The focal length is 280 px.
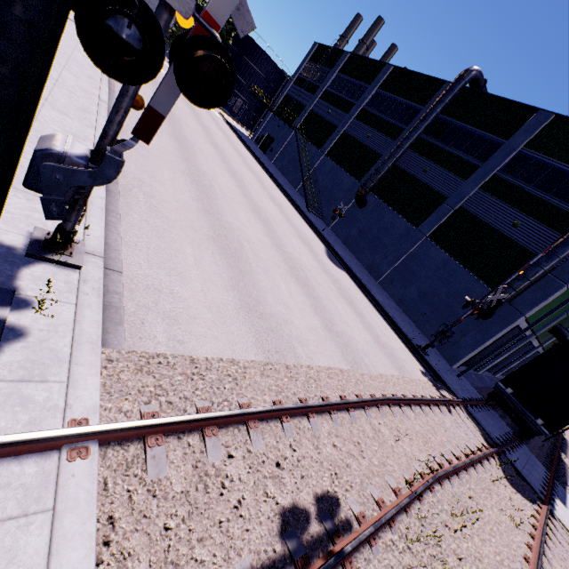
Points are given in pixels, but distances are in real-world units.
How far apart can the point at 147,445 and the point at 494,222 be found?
73.2 ft

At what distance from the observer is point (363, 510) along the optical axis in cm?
492

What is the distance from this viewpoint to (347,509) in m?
4.70

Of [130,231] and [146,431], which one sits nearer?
[146,431]

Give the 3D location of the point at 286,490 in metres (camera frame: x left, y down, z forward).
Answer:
(-0.03, 3.05, 4.22)

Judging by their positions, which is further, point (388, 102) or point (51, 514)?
point (388, 102)

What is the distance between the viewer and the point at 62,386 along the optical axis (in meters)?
3.23

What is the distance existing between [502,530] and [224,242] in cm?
1144

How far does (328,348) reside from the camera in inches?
354

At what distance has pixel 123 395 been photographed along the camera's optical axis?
3.63m

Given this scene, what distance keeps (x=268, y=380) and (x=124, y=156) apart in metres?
8.88

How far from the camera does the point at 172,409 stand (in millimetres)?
3920

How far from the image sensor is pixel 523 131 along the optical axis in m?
18.5

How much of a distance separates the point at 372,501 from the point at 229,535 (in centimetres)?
317

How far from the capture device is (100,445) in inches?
121

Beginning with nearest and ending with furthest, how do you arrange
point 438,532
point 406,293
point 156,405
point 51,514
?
point 51,514 → point 156,405 → point 438,532 → point 406,293

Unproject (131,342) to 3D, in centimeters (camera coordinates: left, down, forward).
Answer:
(244, 93, 453)

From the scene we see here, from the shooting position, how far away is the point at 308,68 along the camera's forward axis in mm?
38375

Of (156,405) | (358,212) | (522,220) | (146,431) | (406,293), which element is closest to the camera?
(146,431)

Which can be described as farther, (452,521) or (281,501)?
(452,521)

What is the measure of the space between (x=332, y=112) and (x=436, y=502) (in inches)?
1405

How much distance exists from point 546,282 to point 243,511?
19.7m

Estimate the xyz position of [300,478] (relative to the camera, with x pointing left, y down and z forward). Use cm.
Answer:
(-26, 310, 455)
